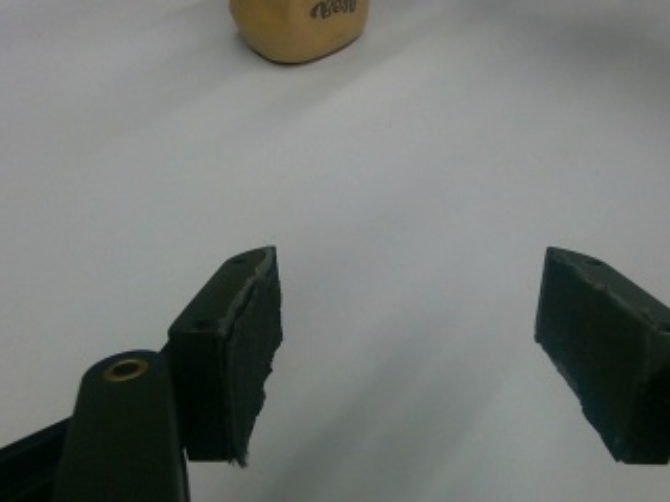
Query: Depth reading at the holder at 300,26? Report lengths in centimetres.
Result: 26.2
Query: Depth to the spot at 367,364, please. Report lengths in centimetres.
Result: 18.4
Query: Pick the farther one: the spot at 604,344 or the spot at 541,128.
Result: spot at 541,128
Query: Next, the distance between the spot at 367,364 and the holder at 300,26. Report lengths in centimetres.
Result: 19.5
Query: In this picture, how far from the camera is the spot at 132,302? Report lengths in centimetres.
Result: 19.9
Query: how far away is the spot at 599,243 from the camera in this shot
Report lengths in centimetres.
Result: 21.6
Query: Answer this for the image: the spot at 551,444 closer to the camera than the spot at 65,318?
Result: yes
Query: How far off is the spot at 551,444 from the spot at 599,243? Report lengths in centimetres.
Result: 10.4
